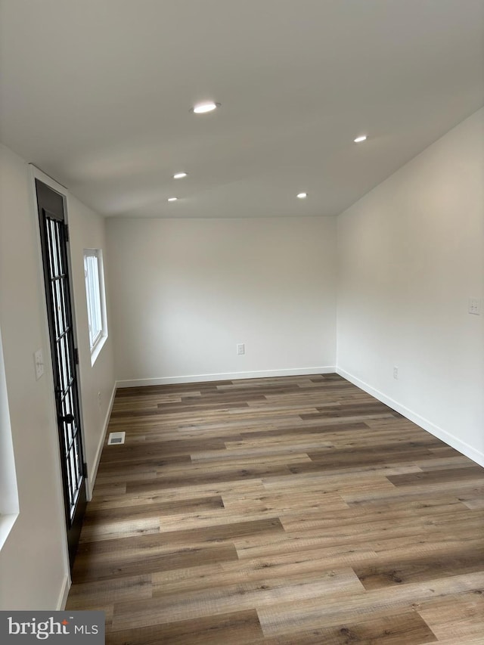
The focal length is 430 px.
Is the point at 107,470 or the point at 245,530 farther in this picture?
the point at 107,470

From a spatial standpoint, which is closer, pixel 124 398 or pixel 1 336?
pixel 1 336

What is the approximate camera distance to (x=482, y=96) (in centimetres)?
295

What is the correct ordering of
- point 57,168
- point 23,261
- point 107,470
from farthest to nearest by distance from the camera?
point 107,470 → point 57,168 → point 23,261

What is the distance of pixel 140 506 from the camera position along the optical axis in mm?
2939

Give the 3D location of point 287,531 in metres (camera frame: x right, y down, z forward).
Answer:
(0.28, 1.27, 2.64)

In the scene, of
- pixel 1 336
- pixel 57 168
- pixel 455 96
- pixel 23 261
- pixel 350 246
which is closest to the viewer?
pixel 1 336

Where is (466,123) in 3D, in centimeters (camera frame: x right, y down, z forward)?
(173, -153, 334)

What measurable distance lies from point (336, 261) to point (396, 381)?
2.08 meters

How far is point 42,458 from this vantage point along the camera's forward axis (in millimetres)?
1900

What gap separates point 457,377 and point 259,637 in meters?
2.57

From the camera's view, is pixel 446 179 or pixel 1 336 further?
pixel 446 179

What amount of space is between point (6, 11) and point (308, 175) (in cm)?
336

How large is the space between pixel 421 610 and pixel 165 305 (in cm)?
439

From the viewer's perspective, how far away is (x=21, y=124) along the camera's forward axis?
1.58 metres

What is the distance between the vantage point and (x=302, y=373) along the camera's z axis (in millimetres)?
6191

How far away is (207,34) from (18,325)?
4.13 feet

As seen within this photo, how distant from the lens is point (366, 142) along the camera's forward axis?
3.43 m

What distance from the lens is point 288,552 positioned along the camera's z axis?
246 centimetres

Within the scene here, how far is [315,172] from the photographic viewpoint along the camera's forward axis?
4.07 meters

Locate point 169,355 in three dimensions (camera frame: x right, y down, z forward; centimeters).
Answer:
(-97, 45, 581)

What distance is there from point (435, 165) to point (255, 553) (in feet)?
11.1

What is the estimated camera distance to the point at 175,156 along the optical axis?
9.47ft
